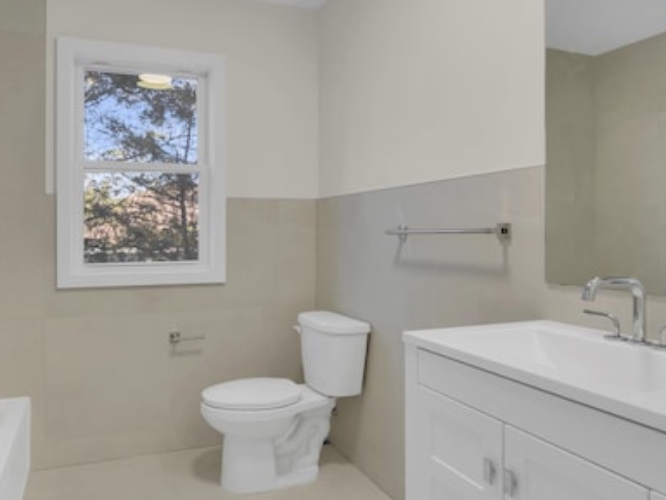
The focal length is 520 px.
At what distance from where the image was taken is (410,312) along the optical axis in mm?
2222

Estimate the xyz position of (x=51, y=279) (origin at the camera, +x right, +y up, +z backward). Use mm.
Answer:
(-1363, -142, -2373)

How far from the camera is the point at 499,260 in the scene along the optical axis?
5.91ft

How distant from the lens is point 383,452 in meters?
2.41

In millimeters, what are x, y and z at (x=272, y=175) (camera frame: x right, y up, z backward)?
(-344, 416, -2861)

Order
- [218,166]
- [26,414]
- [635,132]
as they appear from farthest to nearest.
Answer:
[218,166]
[26,414]
[635,132]

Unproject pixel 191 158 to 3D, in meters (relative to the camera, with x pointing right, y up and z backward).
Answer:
(-0.79, 0.51, -2.78)

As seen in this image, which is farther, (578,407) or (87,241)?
(87,241)

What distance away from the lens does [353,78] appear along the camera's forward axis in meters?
2.62

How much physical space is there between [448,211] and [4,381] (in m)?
2.13

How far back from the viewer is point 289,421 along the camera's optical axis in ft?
7.78

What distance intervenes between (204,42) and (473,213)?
5.59ft

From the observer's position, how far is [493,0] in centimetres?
180

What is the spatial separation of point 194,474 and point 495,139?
198 cm

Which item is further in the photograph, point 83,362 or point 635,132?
point 83,362

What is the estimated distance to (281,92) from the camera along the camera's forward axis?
288cm

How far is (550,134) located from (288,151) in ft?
5.17

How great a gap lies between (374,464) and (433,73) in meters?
1.74

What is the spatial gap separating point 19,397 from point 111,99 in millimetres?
1549

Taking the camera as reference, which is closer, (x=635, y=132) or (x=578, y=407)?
(x=578, y=407)

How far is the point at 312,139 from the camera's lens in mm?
2968

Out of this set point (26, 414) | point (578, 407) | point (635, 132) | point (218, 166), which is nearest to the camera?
point (578, 407)

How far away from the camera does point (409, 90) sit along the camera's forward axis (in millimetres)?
2218
